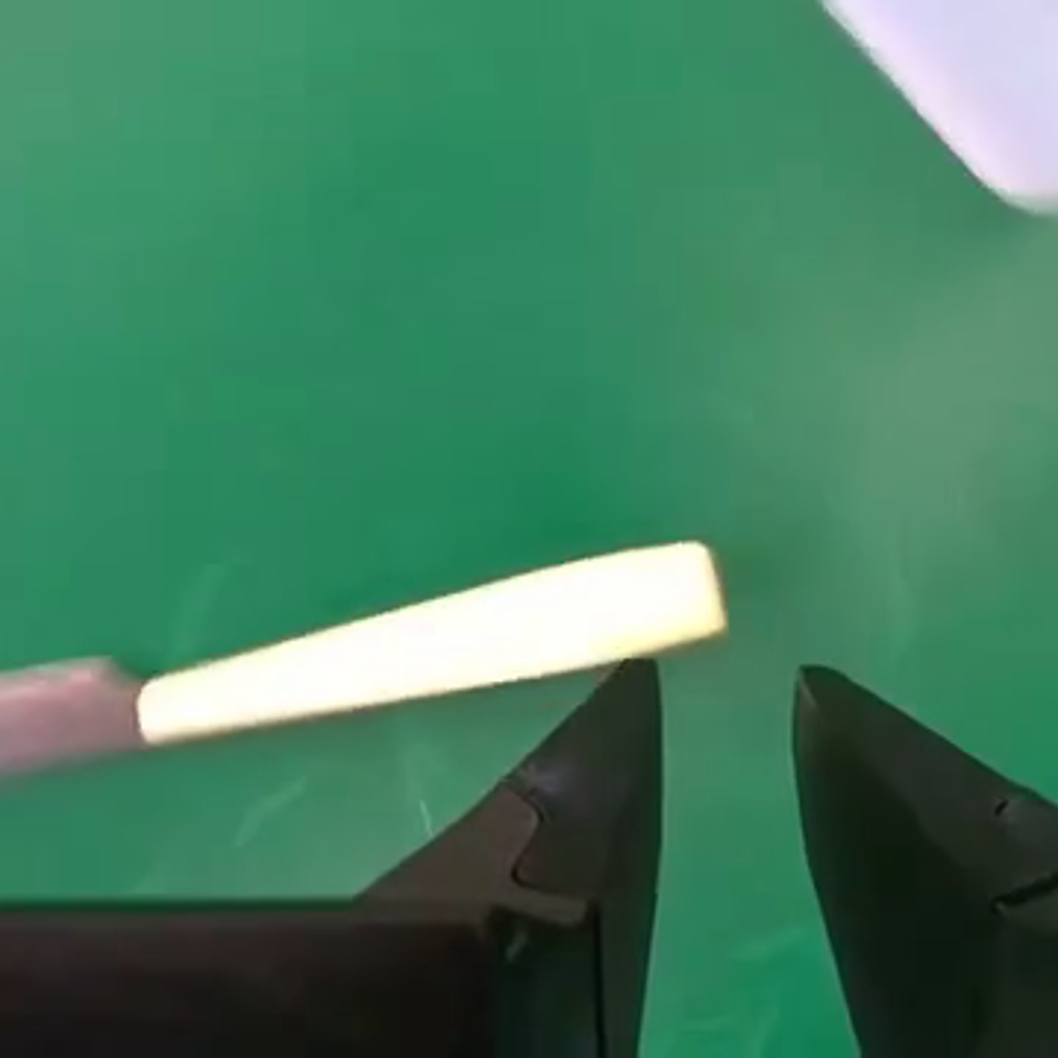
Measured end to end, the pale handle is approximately 11.4 cm.
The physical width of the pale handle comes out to 1.8 cm.
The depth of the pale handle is 17.8 cm.
